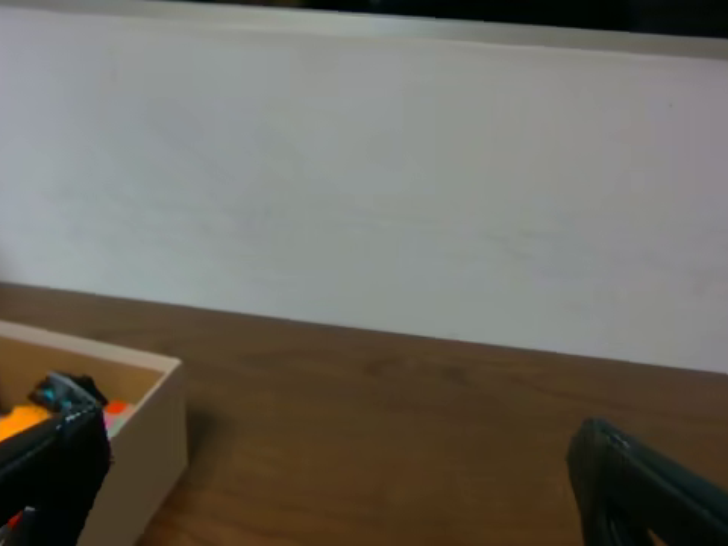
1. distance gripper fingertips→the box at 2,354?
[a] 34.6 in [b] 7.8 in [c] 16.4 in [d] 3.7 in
c
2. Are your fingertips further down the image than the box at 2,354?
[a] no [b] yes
b
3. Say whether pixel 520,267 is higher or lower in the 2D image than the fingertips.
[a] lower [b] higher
b
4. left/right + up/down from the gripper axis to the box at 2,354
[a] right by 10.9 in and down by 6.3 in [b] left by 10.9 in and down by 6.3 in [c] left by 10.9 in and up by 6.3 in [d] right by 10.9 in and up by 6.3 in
b
